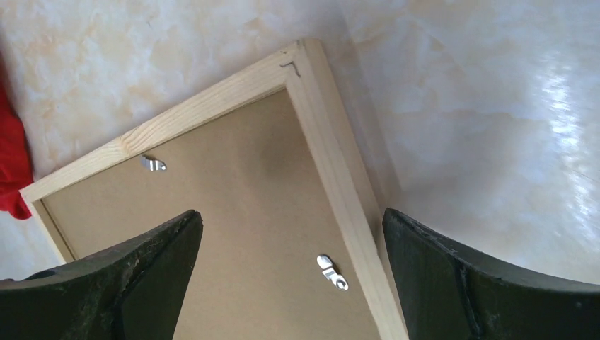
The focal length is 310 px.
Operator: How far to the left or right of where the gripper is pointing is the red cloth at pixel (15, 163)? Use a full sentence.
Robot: Compared with the fingertips, the red cloth at pixel (15, 163) sits off to the side by 27.5cm left.
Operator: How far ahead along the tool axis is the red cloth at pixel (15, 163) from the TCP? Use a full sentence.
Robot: The forward distance from the fingertips along the approach axis to the red cloth at pixel (15, 163) is 11.9cm.
